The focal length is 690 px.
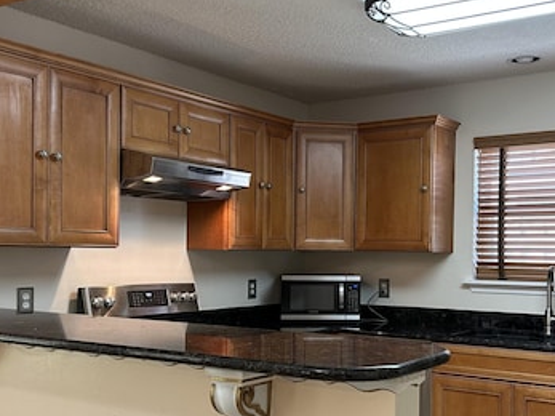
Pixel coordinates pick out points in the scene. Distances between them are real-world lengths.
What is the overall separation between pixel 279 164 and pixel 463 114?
3.97ft

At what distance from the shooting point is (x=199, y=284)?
13.5ft

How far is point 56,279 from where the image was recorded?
334 centimetres

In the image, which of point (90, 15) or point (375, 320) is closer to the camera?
point (90, 15)

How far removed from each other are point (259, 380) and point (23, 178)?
1714mm

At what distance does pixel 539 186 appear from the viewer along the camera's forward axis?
4.03m

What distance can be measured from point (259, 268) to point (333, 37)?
1757mm

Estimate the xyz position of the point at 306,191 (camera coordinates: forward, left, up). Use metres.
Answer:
(4.41, -0.19, 0.10)

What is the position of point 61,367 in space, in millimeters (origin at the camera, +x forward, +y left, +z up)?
(2150, 667, -496)

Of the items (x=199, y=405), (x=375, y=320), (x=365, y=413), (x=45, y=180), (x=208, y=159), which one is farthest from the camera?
(x=375, y=320)

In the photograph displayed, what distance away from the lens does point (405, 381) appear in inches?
56.8

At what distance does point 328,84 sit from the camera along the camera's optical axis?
4445 mm

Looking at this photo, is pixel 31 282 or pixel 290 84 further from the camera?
pixel 290 84

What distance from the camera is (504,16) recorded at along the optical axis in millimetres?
2826

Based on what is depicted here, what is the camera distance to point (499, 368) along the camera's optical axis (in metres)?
3.49

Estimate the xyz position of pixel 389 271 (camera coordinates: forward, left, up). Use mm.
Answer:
(4606, -765, -430)

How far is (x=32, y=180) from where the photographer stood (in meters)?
2.90

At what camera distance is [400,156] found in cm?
426

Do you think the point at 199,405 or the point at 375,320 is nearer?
the point at 199,405

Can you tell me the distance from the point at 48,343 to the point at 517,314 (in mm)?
3000

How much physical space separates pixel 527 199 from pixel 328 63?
1442mm

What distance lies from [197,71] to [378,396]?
9.97 ft

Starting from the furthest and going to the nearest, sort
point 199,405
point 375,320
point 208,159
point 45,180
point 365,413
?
point 375,320 → point 208,159 → point 45,180 → point 199,405 → point 365,413
